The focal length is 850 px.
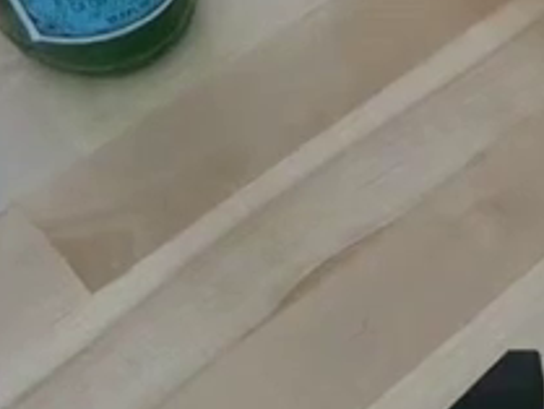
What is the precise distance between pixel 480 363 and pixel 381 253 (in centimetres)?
5.4

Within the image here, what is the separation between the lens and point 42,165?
33.8cm

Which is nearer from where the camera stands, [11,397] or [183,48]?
[11,397]

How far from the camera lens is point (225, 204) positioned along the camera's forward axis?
325 millimetres

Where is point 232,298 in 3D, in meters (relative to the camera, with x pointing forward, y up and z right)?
(0.309, -0.033, -0.012)

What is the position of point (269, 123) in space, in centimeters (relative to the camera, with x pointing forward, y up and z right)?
(33.8, 3.1, 0.1)

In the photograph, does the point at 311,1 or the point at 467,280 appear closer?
the point at 467,280

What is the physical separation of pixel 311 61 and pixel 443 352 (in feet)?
0.427

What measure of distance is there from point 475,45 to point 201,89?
111 millimetres

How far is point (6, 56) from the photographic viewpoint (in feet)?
1.175

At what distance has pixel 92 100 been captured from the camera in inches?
13.69

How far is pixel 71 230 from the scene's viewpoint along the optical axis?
326 millimetres

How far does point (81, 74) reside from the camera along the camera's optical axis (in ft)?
1.150

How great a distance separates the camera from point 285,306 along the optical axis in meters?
0.306

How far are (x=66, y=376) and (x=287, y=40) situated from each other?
153 mm

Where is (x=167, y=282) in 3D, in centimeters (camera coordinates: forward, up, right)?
(31.4, -2.8, -3.5)

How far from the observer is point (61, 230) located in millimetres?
326

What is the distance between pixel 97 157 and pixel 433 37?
13.9 cm

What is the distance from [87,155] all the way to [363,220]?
0.105m

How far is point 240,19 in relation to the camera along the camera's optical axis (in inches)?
14.10
